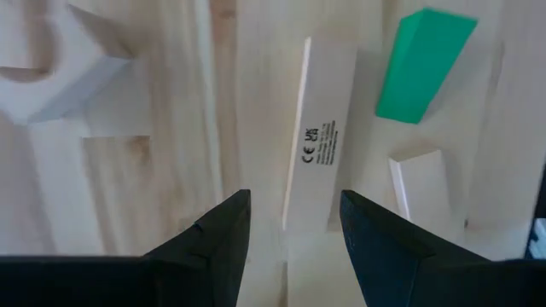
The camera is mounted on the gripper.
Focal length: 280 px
Prompt: Express the plain wood bar's location in a fingertip-centered frame whose axes match the camera (x right, y down, z forward). Units: millimeters.
Response: 20, -15, 83

